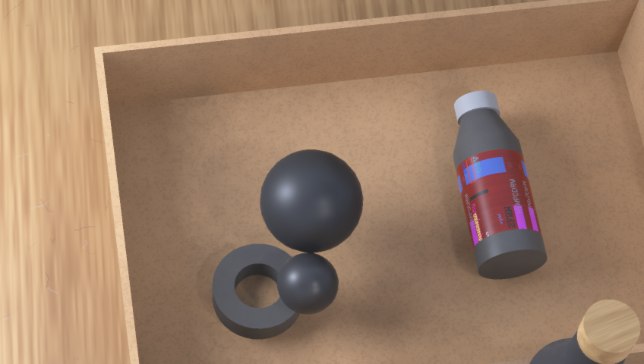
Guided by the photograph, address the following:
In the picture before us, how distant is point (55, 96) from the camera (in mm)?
1185

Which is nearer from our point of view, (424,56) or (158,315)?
(158,315)

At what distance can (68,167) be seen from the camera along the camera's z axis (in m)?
1.160

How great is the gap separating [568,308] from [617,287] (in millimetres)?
38

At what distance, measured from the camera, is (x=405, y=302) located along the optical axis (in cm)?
112.6

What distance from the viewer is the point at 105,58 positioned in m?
1.123

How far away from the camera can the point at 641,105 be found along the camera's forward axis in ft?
3.893

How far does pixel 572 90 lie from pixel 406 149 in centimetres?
13.2

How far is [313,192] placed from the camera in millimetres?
1056

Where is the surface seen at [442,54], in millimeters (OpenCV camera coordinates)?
(85, -90, 1190)

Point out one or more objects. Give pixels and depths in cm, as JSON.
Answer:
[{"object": "ball", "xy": [311, 201], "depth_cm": 105.6}]

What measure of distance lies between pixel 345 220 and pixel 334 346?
95mm

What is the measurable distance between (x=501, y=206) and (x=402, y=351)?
0.380 ft

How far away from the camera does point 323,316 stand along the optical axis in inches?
44.02

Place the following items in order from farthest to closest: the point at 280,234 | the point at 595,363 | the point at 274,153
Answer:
the point at 274,153, the point at 280,234, the point at 595,363

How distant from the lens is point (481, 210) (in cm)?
111.6

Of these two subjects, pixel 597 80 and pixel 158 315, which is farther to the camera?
pixel 597 80

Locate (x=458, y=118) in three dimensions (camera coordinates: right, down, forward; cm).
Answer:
(9.4, -4.4, 116.4)
